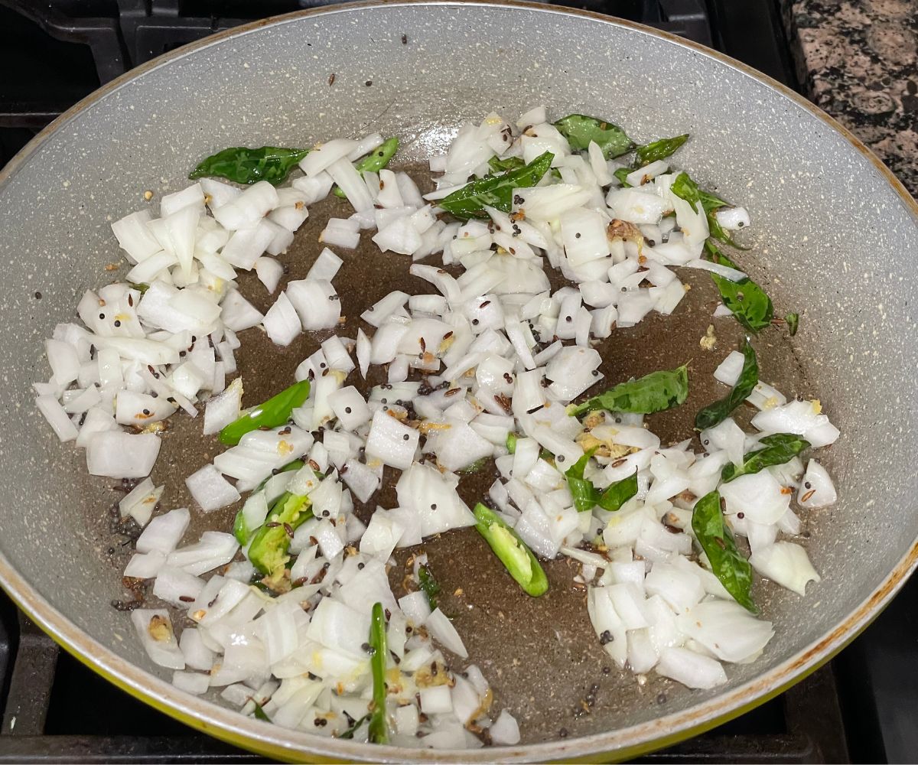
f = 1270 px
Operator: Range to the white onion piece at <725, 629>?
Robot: The white onion piece at <725, 629> is at a depth of 36.4 cm.
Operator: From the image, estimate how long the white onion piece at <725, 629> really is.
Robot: Taking its longest dimension, the white onion piece at <725, 629> measures about 2.7 cm.
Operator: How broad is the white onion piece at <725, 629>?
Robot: To grasp the white onion piece at <725, 629>, the gripper must open about 1.7 cm.
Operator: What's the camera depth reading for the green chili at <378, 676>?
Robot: The depth at the green chili at <378, 676> is 35.1 cm.
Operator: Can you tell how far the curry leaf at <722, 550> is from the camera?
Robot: The camera sees the curry leaf at <722, 550> at a depth of 37.7 cm.
